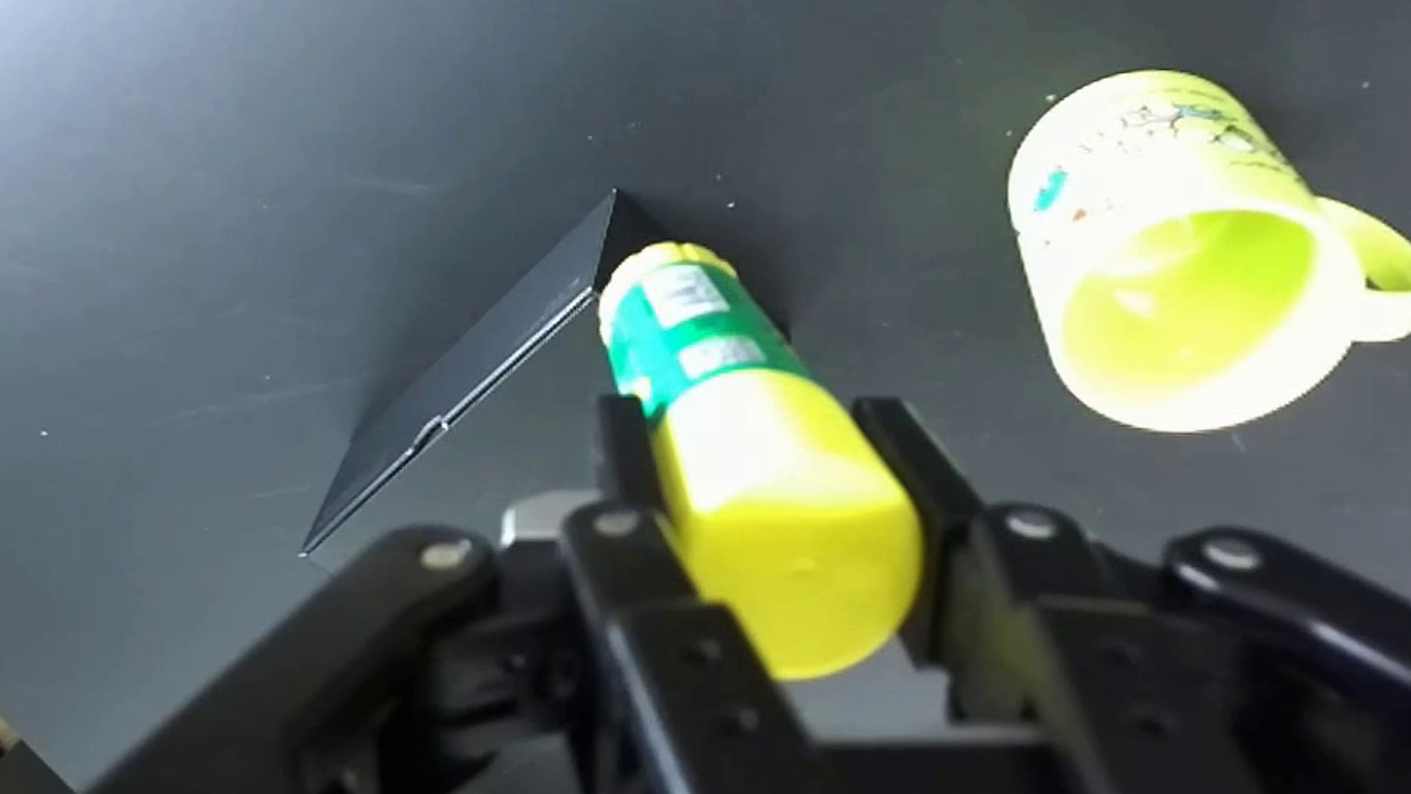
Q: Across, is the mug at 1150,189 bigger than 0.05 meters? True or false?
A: True
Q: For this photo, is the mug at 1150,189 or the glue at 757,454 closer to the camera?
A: The glue
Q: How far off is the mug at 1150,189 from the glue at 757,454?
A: About 10.4 inches
